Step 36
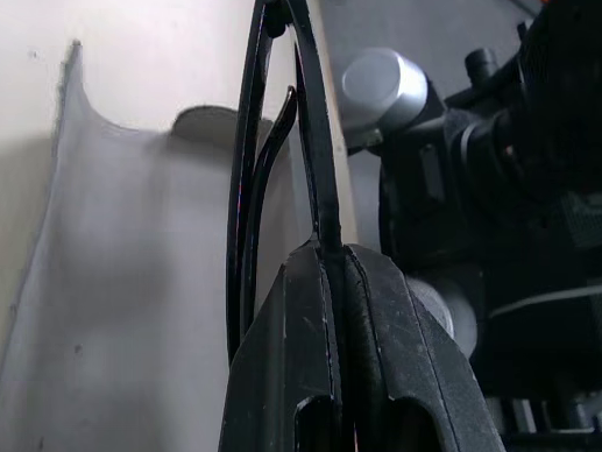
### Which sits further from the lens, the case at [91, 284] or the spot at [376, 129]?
spot at [376, 129]

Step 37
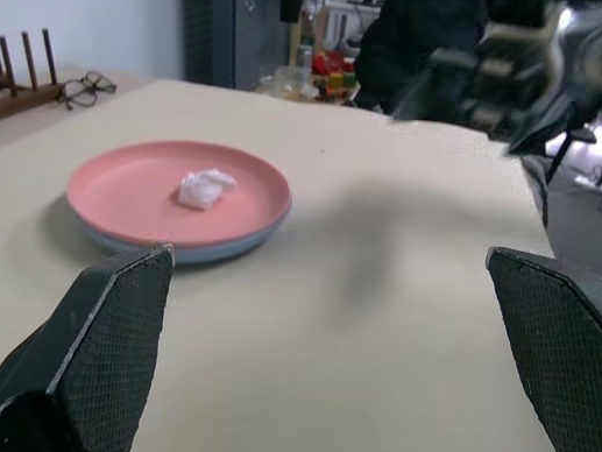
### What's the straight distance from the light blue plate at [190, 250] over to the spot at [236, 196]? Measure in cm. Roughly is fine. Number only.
12

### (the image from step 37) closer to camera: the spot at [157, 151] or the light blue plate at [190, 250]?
light blue plate at [190, 250]

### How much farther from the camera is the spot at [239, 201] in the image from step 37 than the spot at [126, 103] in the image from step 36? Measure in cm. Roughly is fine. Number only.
23

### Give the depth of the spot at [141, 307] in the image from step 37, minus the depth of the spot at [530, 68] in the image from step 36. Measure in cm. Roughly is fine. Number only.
-22

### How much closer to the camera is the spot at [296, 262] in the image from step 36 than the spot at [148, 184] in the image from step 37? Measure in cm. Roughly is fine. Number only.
33

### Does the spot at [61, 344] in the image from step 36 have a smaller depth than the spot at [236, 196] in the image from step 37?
yes

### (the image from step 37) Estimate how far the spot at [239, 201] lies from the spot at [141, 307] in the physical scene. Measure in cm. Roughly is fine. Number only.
34

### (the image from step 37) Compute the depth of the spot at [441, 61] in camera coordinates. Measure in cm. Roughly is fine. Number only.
33

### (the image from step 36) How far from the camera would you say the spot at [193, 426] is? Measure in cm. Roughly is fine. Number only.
16

